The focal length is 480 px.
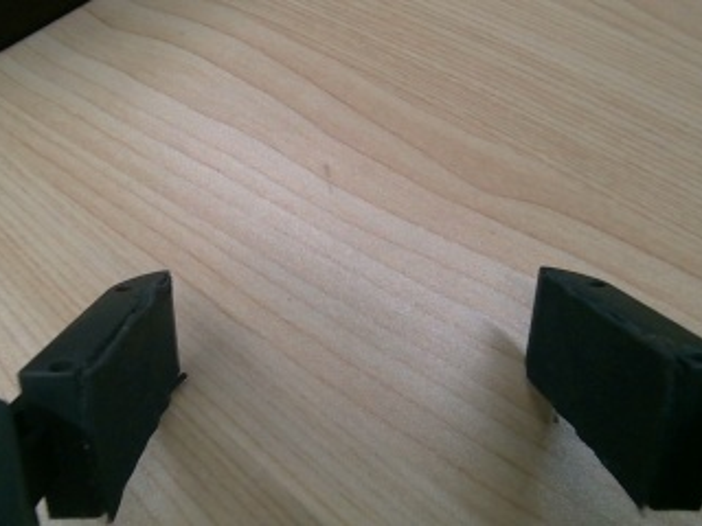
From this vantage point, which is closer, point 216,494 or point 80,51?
point 216,494

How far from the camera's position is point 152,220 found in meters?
0.118

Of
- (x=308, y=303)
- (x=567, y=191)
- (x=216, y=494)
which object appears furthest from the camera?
(x=567, y=191)

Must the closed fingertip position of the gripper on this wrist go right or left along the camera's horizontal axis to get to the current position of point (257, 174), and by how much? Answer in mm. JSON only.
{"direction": "left", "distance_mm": 25}

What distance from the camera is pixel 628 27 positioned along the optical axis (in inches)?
6.70

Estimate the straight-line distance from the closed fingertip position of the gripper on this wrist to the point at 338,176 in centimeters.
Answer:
3.6

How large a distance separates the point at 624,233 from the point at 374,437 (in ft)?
0.273

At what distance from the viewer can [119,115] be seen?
13.4cm

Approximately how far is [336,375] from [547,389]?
0.042 metres

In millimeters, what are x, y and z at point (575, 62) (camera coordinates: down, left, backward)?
(-65, -72, -159)

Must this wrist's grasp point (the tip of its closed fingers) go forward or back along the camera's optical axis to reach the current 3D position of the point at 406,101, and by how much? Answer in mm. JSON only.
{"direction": "forward", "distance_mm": 32}

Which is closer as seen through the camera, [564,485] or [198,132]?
[564,485]

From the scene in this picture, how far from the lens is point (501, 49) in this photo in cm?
16.0

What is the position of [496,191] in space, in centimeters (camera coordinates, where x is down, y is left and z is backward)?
(-1.9, -3.8, -13.0)

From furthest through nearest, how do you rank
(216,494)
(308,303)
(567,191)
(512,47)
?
(512,47), (567,191), (308,303), (216,494)

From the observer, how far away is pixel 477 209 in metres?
0.127

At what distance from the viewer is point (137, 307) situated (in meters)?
0.073

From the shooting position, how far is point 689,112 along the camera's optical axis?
0.494 feet

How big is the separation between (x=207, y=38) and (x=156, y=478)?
0.133m

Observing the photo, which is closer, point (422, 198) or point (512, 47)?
point (422, 198)

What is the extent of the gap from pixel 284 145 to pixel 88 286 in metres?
0.063

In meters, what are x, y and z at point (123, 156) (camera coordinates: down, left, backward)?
(-0.029, 0.063, -0.127)

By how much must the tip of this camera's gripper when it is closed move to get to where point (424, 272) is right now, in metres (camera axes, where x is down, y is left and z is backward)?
(-0.006, -0.018, -0.004)

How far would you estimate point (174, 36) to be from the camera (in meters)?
0.153

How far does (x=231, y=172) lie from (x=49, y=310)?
56mm

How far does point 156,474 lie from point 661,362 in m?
0.087

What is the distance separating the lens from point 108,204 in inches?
4.68
